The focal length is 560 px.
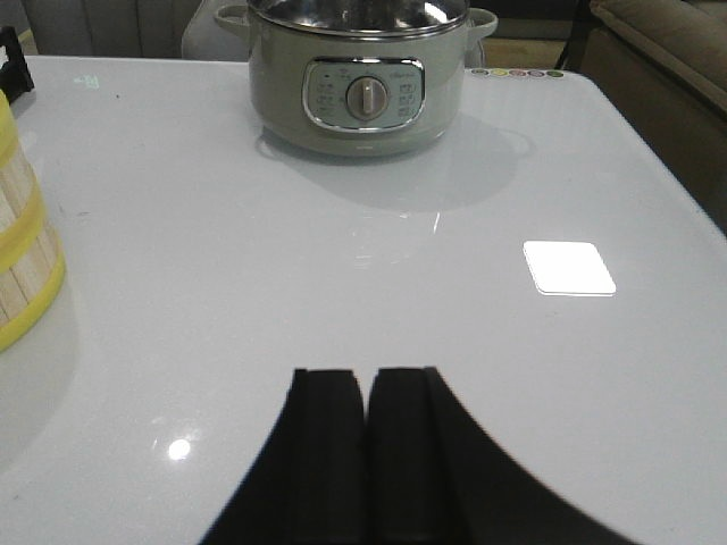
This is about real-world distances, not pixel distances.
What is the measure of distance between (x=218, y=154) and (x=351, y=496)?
1.918 ft

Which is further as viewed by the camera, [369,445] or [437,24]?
[437,24]

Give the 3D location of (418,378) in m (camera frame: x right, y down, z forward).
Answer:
(0.012, 0.024, 0.115)

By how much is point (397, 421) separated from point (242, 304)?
34.6cm

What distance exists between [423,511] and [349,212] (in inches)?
18.37

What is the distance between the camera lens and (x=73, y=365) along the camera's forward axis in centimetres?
39.1

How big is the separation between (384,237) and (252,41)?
10.08 inches

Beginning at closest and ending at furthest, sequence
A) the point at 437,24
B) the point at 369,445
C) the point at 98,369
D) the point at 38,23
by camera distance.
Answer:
the point at 369,445 → the point at 98,369 → the point at 437,24 → the point at 38,23

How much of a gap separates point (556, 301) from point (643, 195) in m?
0.220

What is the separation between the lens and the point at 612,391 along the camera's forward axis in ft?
1.290

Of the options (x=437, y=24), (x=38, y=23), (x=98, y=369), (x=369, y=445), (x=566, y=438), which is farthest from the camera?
(x=38, y=23)

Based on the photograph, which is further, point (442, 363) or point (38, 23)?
point (38, 23)

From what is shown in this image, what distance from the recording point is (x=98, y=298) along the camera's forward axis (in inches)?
17.41

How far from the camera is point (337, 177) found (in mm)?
598

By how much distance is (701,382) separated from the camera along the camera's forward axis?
40.3 cm

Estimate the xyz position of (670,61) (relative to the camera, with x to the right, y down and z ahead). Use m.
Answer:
(0.704, -0.447, 1.277)

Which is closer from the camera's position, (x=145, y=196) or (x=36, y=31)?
(x=145, y=196)

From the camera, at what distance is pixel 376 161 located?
0.629 meters

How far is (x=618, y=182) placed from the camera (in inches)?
24.32

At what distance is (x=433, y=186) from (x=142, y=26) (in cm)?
106.6

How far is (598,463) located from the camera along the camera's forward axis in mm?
349

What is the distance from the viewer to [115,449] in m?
0.343

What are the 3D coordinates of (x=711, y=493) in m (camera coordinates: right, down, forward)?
(0.211, 0.140, 0.337)
